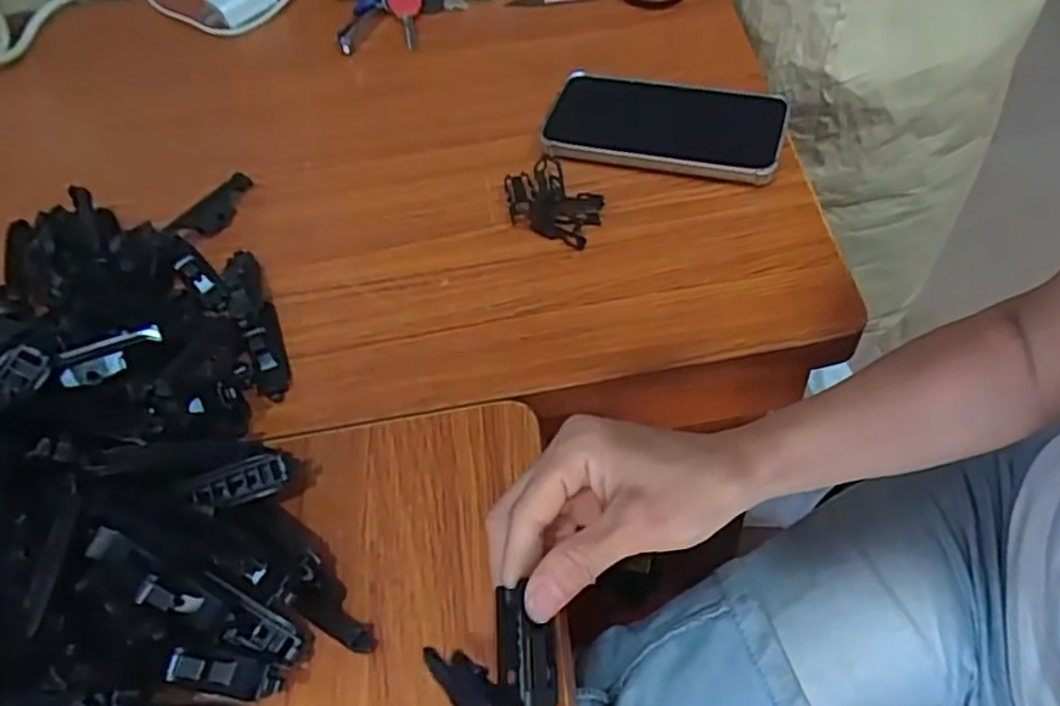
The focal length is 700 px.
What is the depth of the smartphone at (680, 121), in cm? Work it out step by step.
Opposite edges: (548, 112), (783, 143)
Actual size across the line of sight ≈ 17.0 cm
Apparent size = √((783 - 548)² + (143 - 112)²) = 237 px
Distance from the camera = focal length × actual size / apparent size = 700 × 17.0 / 237 = 50.2 cm
